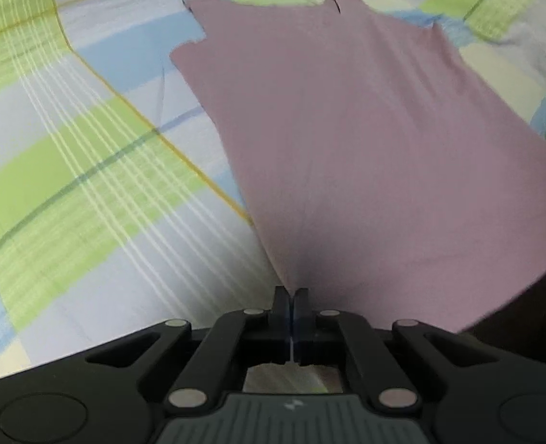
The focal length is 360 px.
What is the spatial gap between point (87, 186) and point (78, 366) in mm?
200

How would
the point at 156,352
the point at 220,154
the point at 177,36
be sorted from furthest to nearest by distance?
the point at 177,36, the point at 220,154, the point at 156,352

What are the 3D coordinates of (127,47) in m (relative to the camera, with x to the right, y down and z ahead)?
(-0.171, -0.199, 0.352)

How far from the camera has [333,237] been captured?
0.739 feet

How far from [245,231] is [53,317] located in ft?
0.441

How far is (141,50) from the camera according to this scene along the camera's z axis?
1.140ft

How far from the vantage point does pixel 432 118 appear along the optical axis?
0.307 m

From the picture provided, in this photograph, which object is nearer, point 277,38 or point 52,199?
point 52,199

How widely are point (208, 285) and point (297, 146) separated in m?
0.128

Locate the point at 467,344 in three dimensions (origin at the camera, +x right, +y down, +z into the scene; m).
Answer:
(0.047, 0.031, 0.074)

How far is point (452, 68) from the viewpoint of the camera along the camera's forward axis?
0.365 m

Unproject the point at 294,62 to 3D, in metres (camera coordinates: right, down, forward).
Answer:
(0.020, -0.163, 0.339)

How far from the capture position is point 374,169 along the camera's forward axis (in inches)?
10.30

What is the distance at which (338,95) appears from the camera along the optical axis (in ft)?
1.013

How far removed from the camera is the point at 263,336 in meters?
0.096

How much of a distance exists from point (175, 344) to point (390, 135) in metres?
0.258

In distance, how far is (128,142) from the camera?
10.31 inches

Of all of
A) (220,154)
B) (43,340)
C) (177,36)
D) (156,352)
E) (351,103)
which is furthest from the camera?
(177,36)

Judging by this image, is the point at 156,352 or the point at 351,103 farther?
the point at 351,103

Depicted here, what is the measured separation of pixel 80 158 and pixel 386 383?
0.881ft

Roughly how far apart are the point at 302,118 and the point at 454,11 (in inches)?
17.43

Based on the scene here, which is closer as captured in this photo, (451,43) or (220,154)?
(220,154)

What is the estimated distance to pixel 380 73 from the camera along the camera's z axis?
0.340 metres
